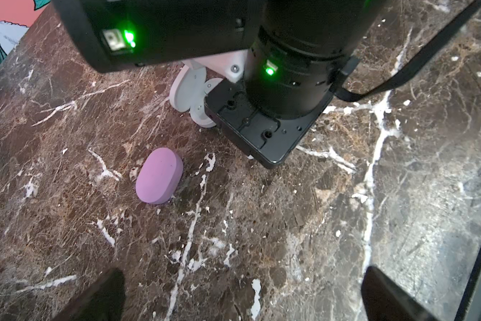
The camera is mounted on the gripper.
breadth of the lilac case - 45 mm
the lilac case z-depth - 265 mm
